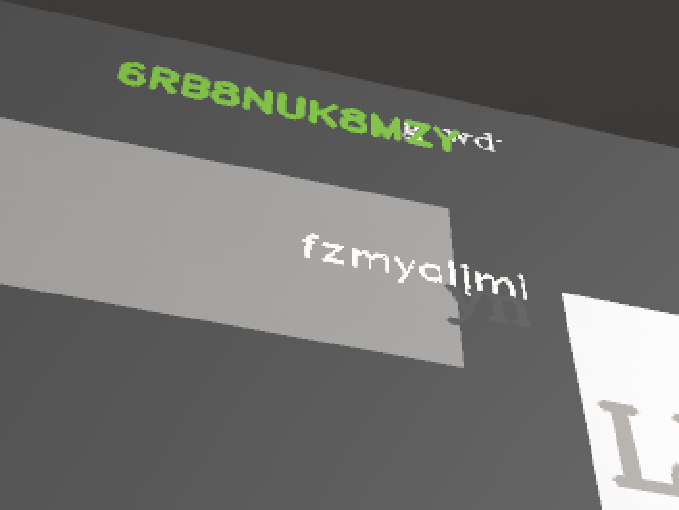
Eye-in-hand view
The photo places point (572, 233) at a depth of 37.6 cm.
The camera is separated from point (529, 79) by 70.7 cm.
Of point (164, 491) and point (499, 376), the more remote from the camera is point (499, 376).
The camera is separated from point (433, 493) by 28.7 cm.
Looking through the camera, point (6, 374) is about 28.0 cm away.
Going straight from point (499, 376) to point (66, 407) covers 11.8 cm.
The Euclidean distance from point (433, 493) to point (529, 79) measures 46.2 cm.
